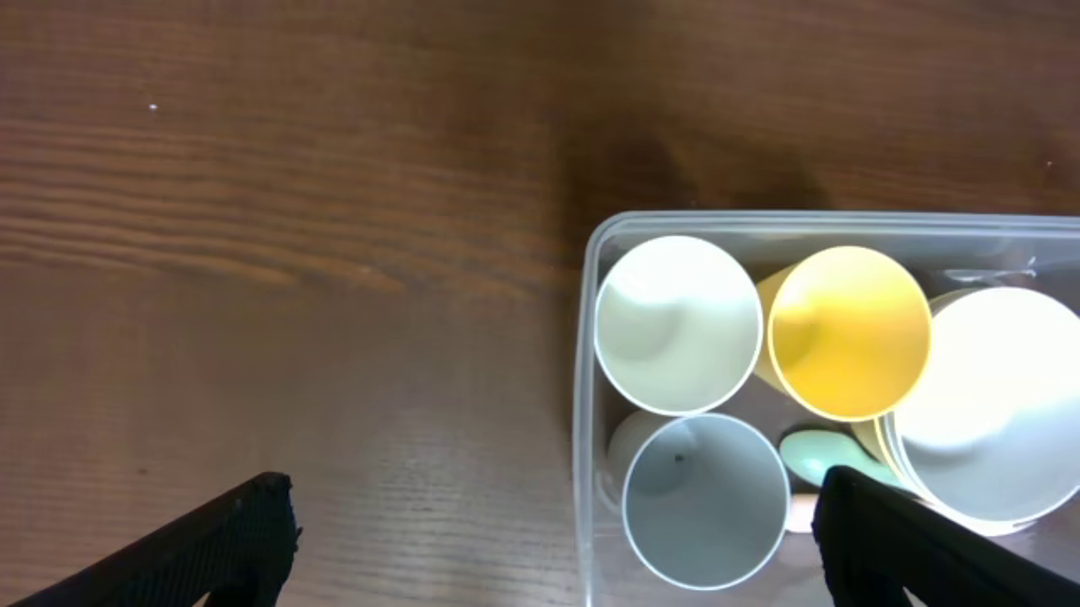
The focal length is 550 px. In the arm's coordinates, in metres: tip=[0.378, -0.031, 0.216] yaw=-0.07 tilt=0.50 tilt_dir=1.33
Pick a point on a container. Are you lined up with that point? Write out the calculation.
Container: pixel (962, 252)
Where the gripper would land: (505, 374)
Gap right in the picture ~ 0.235 m
Gap up in the picture ~ 0.070 m
Picture right, in the arm's axes = (cos(yaw), sin(yaw)) = (cos(-0.07), sin(-0.07)) = (0.998, -0.070)
Picture up, in the arm's axes = (-sin(yaw), cos(yaw)) = (0.070, 0.998)
Move = gap right * picture right + gap up * picture up = 0.235 * (0.998, -0.070) + 0.070 * (0.070, 0.998) = (0.239, 0.053) m
New position = tip + move = (0.378, -0.031) + (0.239, 0.053) = (0.617, 0.022) m
Length of the move = sqrt(0.239**2 + 0.053**2) = 0.245 m
Lined up (within 0.02 m)? 0.245 >= 0.02, so no
